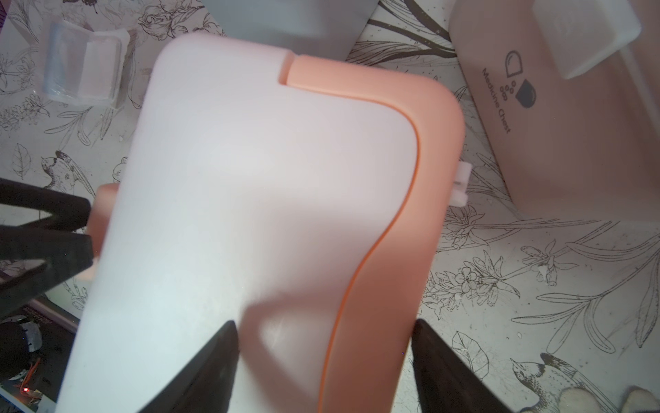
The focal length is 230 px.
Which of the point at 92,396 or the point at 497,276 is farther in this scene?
the point at 497,276

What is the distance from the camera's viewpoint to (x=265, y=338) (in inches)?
3.78

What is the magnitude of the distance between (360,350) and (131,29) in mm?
445

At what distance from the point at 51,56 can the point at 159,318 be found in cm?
41.8

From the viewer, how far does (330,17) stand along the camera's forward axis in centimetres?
18.0

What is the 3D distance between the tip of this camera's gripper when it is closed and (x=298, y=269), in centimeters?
2.7

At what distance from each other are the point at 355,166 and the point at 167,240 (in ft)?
0.297

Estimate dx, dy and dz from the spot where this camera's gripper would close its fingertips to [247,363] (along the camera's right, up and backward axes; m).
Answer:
(-0.032, -0.012, -0.002)

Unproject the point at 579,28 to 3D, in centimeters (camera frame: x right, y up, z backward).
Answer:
(12.0, 7.6, -10.9)

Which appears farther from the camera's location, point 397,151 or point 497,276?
point 497,276

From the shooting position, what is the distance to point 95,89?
0.310 meters

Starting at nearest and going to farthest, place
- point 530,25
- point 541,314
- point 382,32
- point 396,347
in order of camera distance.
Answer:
point 396,347 → point 530,25 → point 541,314 → point 382,32

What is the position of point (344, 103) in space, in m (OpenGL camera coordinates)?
(0.009, 0.038, -0.097)

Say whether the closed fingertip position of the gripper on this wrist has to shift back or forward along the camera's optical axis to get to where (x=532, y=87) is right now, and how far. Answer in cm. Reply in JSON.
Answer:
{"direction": "forward", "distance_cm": 6.0}

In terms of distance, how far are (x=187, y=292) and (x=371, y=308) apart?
0.263 feet

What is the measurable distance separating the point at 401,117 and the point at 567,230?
235 mm

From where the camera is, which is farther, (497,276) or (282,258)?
(497,276)

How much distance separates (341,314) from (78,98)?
439 mm

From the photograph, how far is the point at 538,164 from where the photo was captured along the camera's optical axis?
17.1 cm

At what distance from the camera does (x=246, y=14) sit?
19.2 cm

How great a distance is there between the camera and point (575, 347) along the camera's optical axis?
0.207 metres

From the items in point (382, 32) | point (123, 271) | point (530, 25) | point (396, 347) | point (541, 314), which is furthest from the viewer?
point (382, 32)

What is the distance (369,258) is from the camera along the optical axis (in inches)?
3.58

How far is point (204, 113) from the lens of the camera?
4.22 inches

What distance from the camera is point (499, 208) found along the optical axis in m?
0.224

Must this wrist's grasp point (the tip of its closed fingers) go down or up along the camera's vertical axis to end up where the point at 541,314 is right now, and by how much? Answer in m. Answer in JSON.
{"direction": "down", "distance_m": 0.045}

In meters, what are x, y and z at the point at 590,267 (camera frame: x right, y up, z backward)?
(0.241, -0.054, -0.209)
